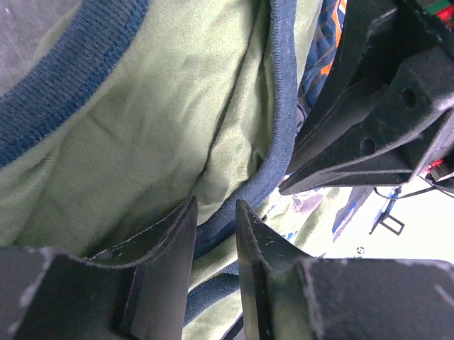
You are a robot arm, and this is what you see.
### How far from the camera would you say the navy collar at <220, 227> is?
around 16.3cm

